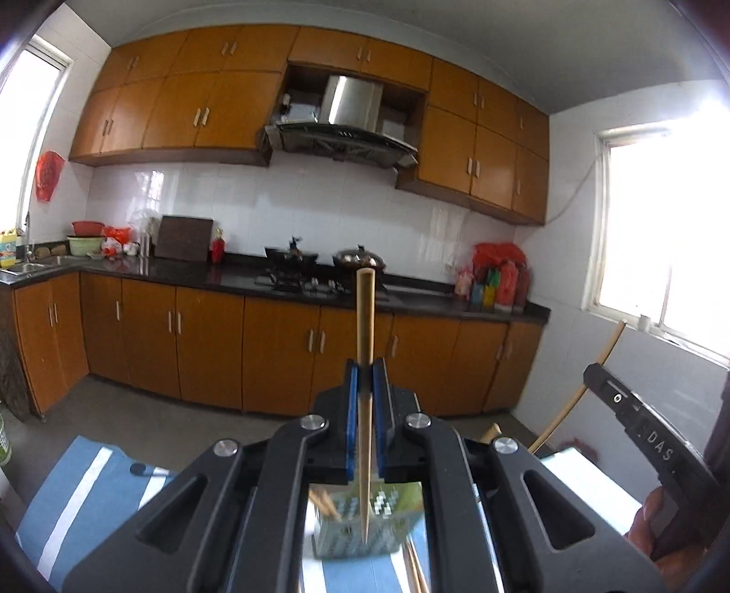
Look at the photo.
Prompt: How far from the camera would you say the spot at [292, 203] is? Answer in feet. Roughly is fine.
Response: 6 ft

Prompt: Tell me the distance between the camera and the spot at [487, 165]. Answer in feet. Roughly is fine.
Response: 5 ft

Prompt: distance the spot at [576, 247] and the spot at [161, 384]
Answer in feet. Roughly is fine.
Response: 9 ft

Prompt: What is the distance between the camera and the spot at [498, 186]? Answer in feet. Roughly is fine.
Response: 5 ft

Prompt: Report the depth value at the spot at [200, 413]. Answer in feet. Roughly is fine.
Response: 4 ft

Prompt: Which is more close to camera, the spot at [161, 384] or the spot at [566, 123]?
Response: the spot at [161, 384]

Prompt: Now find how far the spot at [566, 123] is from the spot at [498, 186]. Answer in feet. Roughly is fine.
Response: 3 ft

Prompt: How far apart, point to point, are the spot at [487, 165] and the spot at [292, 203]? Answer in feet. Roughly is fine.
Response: 4 ft

